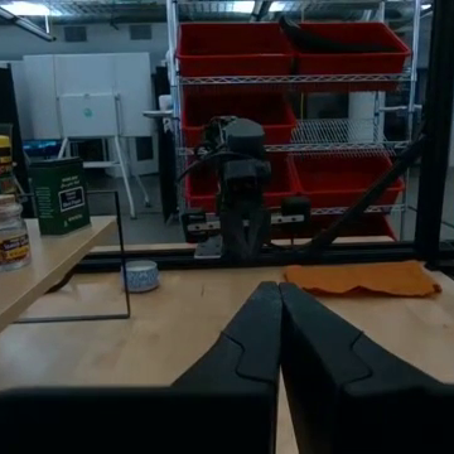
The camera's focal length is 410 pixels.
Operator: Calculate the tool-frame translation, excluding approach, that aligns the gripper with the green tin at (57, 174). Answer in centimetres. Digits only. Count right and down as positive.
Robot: (-21.2, 3.7)
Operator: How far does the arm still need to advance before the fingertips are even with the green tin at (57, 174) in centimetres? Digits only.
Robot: 33.5
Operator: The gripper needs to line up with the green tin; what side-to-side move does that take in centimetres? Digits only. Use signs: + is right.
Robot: -21.2
